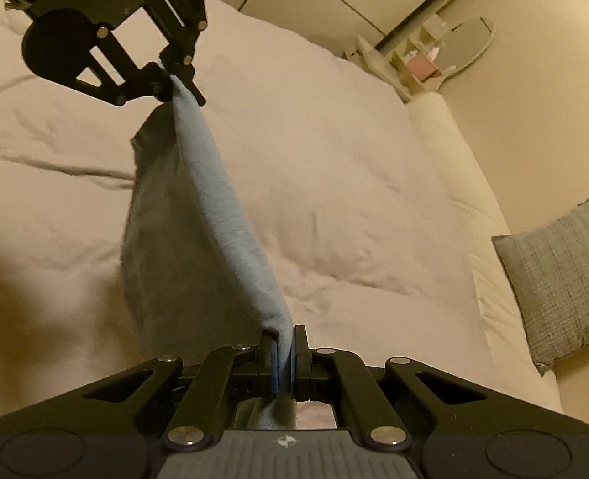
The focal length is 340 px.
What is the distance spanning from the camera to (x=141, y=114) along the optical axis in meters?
0.549

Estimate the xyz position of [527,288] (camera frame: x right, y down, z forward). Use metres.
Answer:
(0.653, 0.127, 0.783)

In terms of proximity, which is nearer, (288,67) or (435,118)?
(288,67)

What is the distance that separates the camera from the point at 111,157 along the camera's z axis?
46.2cm

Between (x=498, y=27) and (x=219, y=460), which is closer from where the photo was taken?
(x=219, y=460)

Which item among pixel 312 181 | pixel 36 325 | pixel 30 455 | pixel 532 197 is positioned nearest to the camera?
pixel 30 455

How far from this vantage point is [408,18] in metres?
1.811

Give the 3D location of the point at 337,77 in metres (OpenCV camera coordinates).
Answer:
(0.142, -0.529, 1.017)

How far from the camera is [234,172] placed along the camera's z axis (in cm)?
58.8

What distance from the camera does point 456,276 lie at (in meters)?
0.827

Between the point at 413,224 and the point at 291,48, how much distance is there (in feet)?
2.279

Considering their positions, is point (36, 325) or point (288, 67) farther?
point (288, 67)

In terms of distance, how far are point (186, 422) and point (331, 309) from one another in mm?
543

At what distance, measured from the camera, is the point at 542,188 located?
975 millimetres

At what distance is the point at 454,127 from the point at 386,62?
2.751 feet

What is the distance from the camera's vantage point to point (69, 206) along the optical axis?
0.387 meters

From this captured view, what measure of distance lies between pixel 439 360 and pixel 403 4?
2.109 meters

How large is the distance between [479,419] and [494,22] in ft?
6.979

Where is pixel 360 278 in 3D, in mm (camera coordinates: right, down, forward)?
(133, 77, 670)

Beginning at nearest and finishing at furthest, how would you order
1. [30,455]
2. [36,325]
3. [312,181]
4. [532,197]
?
[30,455], [36,325], [312,181], [532,197]

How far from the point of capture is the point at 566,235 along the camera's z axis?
751 millimetres

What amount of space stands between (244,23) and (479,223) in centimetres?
103.6

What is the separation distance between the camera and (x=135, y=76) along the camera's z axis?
7.91 inches
